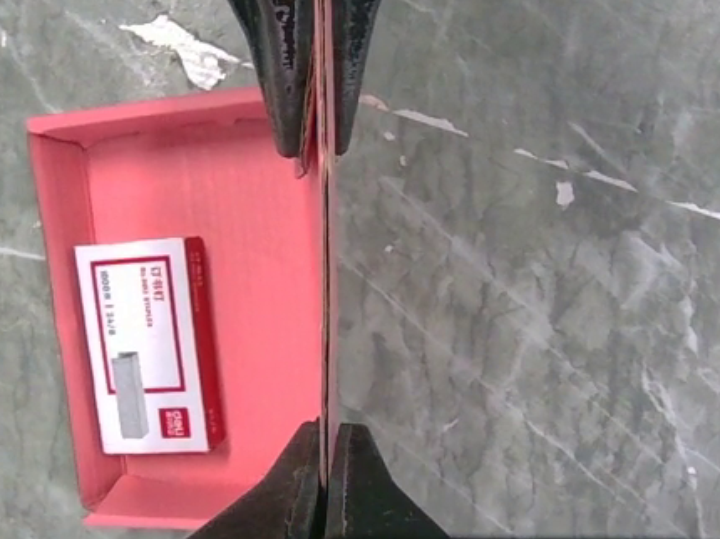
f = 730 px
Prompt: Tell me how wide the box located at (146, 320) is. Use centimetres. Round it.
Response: Approximately 4 cm.

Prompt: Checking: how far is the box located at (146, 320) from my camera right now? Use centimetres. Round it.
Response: The depth is 23 cm.

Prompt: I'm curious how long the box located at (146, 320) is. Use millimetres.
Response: Best guess, 67 mm.

